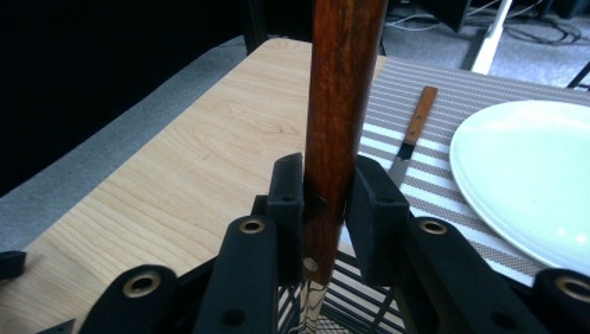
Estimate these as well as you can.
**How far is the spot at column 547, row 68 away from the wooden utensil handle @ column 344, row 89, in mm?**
1723

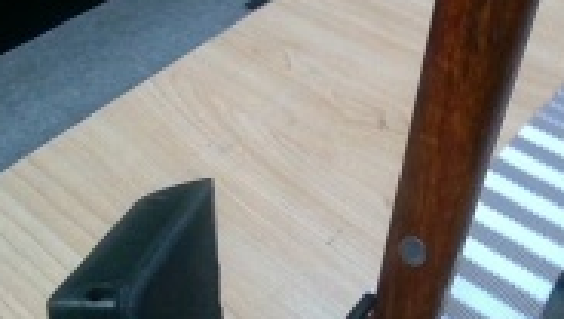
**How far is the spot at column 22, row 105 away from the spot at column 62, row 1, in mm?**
264

